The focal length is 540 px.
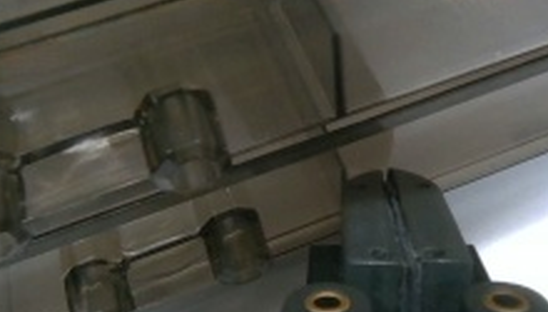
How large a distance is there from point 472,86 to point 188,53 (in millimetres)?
50

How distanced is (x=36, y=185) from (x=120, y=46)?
0.070 feet

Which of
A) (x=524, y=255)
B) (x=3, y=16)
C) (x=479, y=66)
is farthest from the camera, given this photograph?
(x=524, y=255)

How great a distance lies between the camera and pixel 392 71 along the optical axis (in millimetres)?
81

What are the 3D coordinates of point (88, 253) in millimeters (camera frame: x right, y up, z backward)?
(-31, -17, -94)

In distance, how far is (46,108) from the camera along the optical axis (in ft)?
0.216

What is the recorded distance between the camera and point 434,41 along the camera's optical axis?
0.258 ft

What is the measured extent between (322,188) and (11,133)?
45 mm

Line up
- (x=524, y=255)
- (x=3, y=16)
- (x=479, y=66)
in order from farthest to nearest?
(x=524, y=255) → (x=479, y=66) → (x=3, y=16)

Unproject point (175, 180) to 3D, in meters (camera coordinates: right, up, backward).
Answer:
(-0.012, -0.003, -0.068)

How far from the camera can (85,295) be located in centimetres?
9.6

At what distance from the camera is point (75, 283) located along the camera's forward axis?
0.097 m

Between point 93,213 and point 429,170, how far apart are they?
67 millimetres

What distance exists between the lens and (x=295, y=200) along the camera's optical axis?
0.312 ft

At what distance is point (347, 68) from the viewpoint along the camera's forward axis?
0.077m

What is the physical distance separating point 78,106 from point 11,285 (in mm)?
44

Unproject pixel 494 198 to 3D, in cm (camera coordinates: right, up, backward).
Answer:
(4.9, -0.9, -11.6)

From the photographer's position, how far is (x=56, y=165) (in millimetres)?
70

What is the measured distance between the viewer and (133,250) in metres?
0.097

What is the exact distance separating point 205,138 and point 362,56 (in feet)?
0.083

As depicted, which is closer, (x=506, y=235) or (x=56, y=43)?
(x=56, y=43)

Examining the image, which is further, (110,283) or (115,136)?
(110,283)

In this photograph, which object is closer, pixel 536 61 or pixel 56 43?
pixel 56 43
